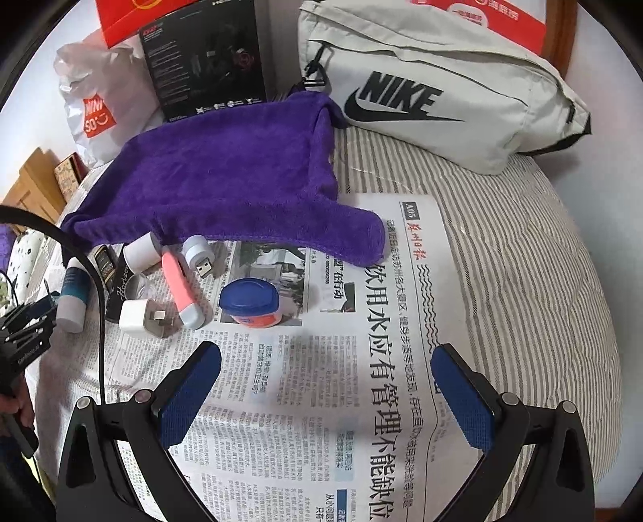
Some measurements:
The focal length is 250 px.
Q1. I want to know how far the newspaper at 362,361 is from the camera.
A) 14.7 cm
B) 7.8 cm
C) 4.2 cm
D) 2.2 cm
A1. A

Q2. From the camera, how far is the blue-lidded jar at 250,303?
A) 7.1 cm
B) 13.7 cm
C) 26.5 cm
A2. B

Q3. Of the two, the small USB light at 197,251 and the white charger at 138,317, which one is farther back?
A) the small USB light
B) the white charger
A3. A

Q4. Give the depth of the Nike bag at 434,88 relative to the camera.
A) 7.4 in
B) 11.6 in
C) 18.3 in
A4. A

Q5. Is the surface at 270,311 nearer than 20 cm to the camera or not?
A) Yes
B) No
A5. A

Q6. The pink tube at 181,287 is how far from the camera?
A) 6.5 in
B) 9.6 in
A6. A

